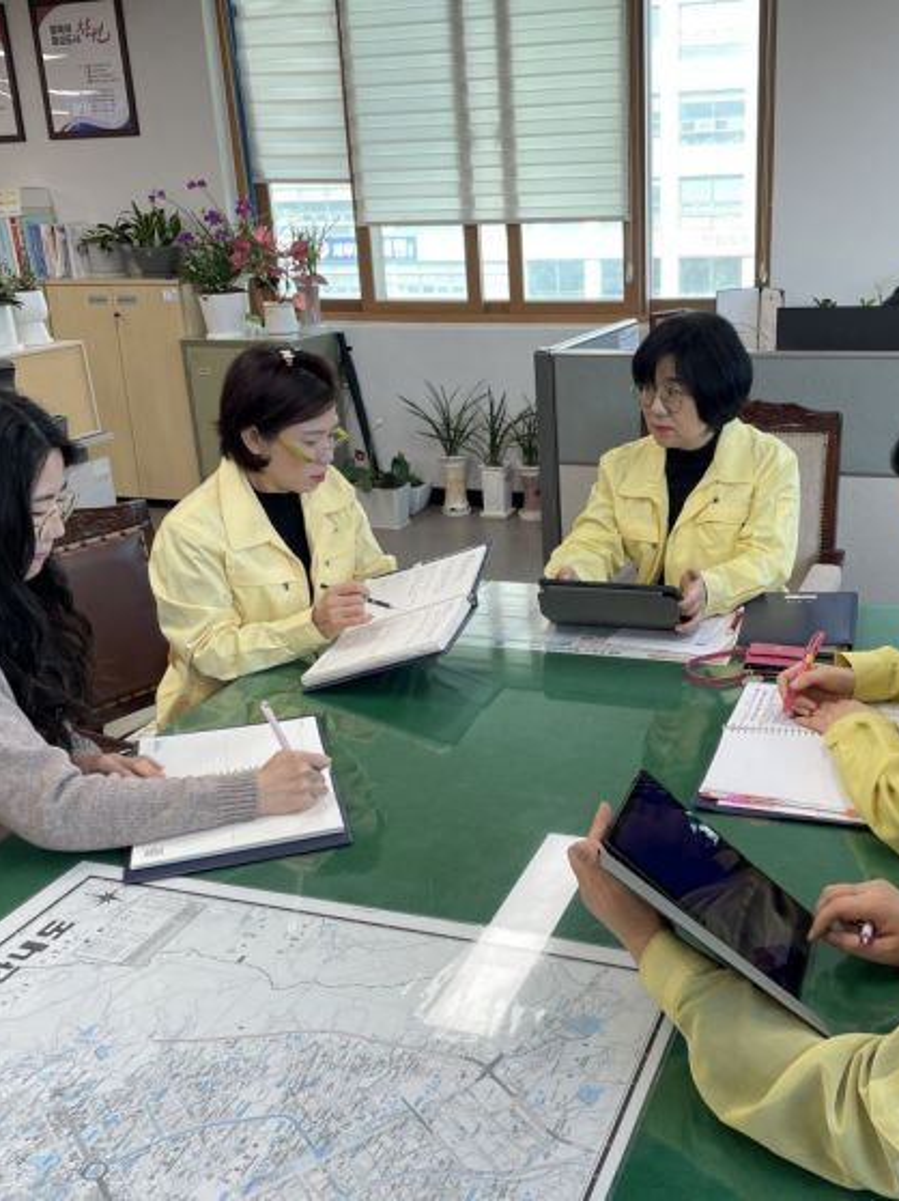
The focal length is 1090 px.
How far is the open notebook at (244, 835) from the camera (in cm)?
116.0
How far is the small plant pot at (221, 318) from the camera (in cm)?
531.2
